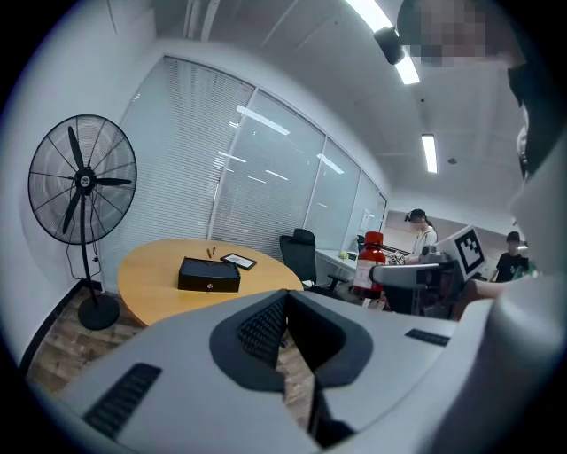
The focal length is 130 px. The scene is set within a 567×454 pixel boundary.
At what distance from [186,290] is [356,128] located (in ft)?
10.488

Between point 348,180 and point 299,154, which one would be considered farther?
point 348,180

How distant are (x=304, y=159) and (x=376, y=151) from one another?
2348 millimetres

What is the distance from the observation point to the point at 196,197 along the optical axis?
103.3 cm

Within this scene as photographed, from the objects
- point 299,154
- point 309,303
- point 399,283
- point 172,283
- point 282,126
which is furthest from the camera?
point 299,154

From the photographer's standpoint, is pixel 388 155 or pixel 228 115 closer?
pixel 228 115

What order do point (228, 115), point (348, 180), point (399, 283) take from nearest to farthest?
point (399, 283) < point (228, 115) < point (348, 180)

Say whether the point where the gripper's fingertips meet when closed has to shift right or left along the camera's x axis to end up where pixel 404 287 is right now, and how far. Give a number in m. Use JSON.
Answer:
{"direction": "right", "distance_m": 0.149}

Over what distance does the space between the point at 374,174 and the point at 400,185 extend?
157.6 cm

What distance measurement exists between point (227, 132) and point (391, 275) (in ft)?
4.813

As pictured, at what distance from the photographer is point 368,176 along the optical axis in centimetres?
250.9

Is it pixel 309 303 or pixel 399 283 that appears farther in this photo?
pixel 399 283

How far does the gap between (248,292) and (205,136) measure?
1.284 metres

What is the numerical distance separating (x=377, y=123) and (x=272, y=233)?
2872mm

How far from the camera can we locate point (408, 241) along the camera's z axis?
3.167m

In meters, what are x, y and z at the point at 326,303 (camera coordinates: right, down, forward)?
(0.027, 0.051, 0.080)

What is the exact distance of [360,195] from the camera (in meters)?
2.469

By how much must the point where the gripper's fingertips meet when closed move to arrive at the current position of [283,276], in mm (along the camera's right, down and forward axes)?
(-23, 259, 711)

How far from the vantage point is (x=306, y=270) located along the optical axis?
4.826ft

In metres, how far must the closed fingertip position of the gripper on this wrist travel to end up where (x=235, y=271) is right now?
0.532

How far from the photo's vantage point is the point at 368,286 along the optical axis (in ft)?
0.544

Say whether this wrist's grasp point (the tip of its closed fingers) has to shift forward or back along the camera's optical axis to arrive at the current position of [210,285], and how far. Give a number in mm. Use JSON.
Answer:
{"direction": "forward", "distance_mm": 347}

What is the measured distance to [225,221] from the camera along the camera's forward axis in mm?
1226

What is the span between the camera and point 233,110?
3.278 ft

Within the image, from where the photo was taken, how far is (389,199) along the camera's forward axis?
3.555 meters

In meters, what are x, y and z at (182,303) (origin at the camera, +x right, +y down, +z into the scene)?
(-0.345, 0.259, 0.349)

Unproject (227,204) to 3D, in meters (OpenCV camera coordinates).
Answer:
(-0.552, -0.217, 1.202)
